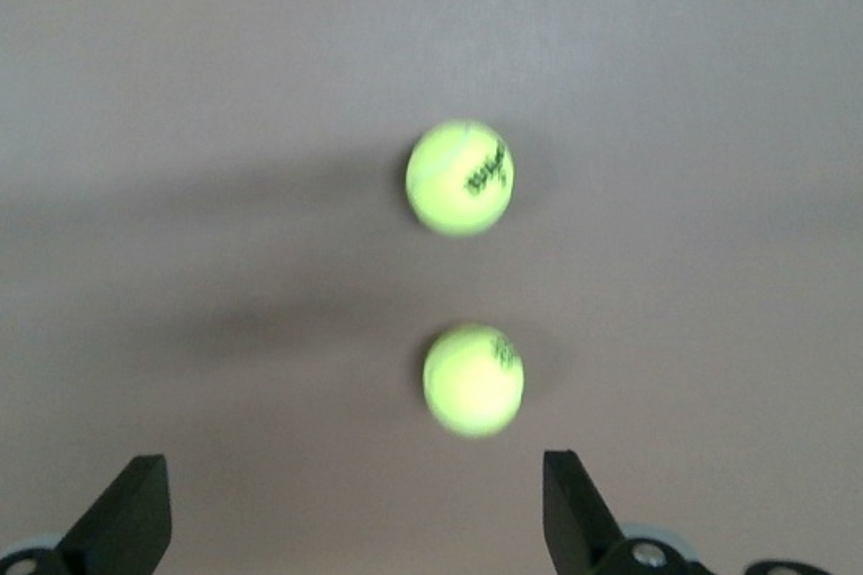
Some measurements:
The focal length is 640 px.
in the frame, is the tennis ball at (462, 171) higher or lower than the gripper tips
Higher

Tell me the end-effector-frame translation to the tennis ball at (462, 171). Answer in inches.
right: 2.0; up: 2.8; forward: 8.8

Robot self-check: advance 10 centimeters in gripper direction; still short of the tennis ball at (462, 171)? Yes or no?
Yes

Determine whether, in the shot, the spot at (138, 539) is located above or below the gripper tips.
Below

